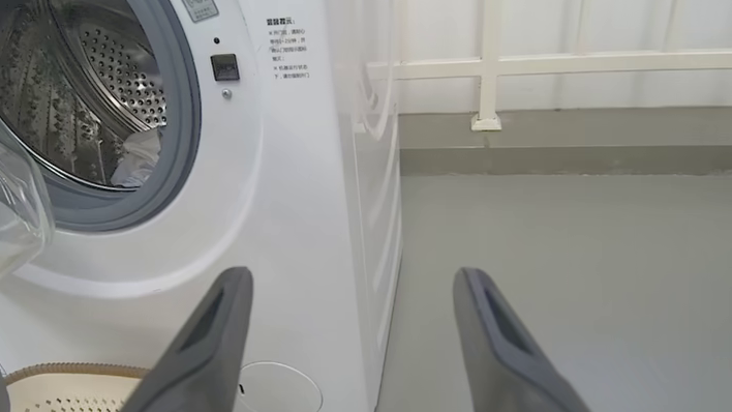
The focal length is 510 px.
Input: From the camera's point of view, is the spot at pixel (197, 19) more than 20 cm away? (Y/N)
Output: Y
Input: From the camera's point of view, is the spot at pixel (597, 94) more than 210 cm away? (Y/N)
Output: N
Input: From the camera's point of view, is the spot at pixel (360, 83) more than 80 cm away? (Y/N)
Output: N
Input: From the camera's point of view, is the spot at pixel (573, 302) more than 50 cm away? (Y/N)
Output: Y
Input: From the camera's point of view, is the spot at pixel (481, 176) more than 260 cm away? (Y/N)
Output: N
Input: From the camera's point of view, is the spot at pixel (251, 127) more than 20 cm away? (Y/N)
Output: Y
